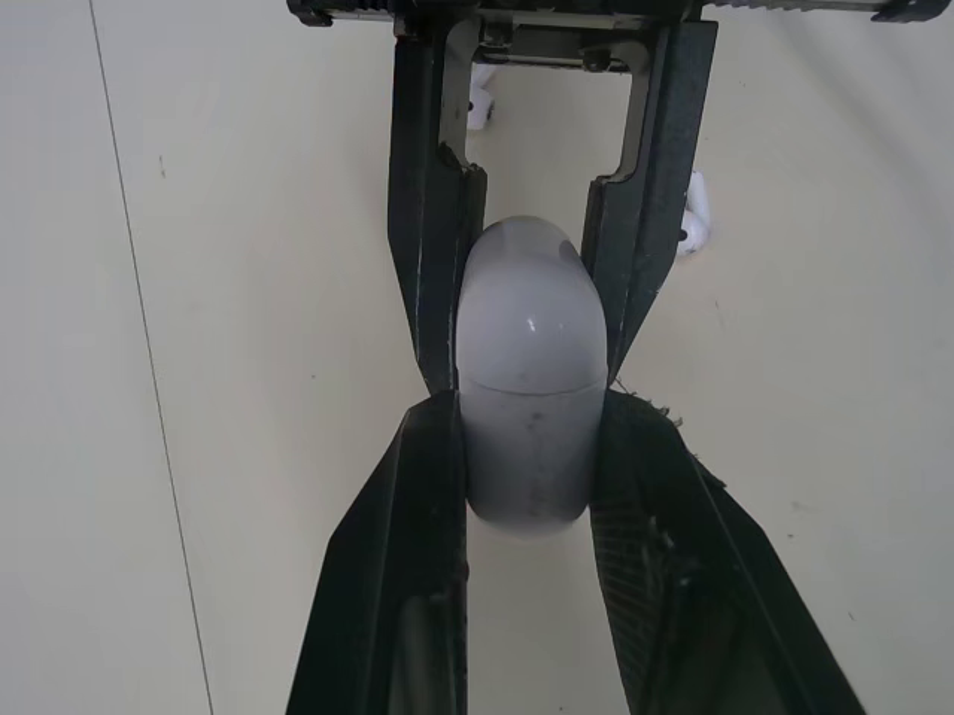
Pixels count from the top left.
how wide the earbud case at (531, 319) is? Around 2.1cm
